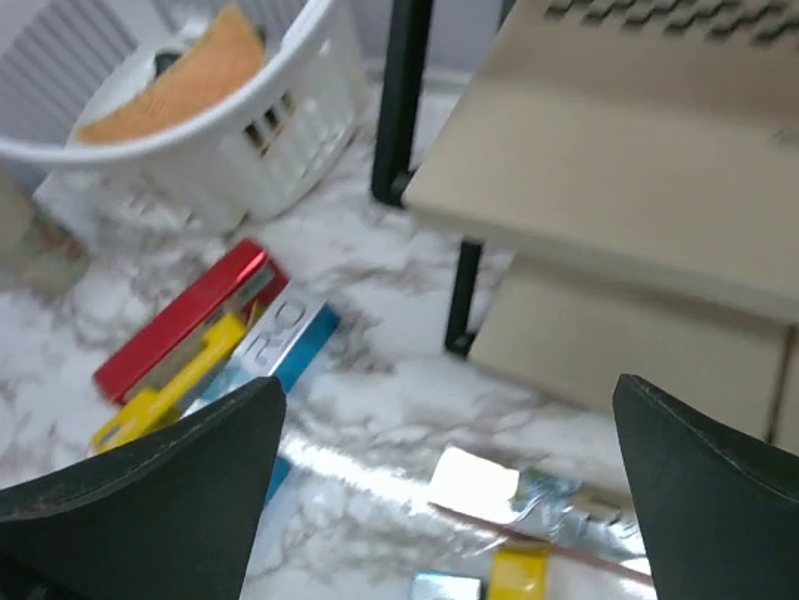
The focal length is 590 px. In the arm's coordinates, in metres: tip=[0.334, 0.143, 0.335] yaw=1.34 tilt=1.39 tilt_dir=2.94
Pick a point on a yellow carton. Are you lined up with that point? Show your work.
Yellow carton: at (517, 585)
Where the gripper would land if lowered vertically: (537, 547)
Gap right in the picture ~ -0.015 m
Gap up in the picture ~ -0.024 m
Picture right, in the arm's axes = (cos(yaw), sin(yaw)) = (cos(1.34), sin(1.34)) = (0.229, 0.973)
Picture up, in the arm's axes = (-sin(yaw), cos(yaw)) = (-0.973, 0.229)
Move = gap right * picture right + gap up * picture up = -0.015 * (0.229, 0.973) + (-0.024) * (-0.973, 0.229) = (0.020, -0.020) m
Goal = tip + move = (0.334, 0.143) + (0.020, -0.020) = (0.354, 0.123) m
Distance to move = sqrt(0.020**2 + (-0.020)**2) = 0.028 m
Lined up (within 0.02 m)? 0.028 >= 0.02, so no
